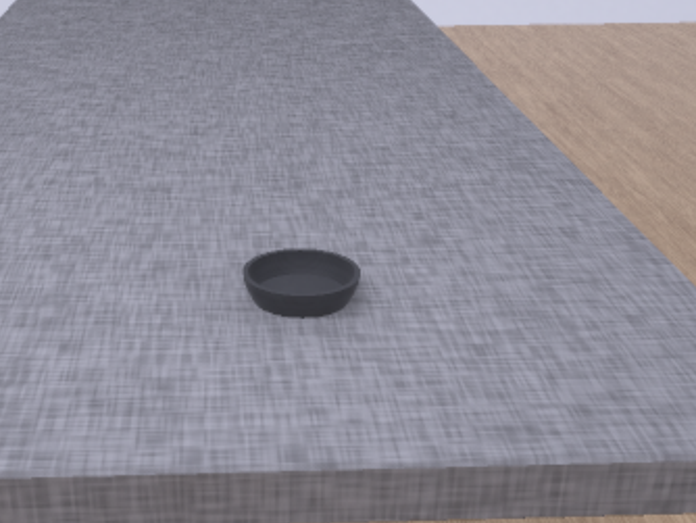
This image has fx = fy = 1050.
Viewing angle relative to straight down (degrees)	67 deg
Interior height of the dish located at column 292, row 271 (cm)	1.2 cm
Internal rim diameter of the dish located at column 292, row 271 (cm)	5.7 cm
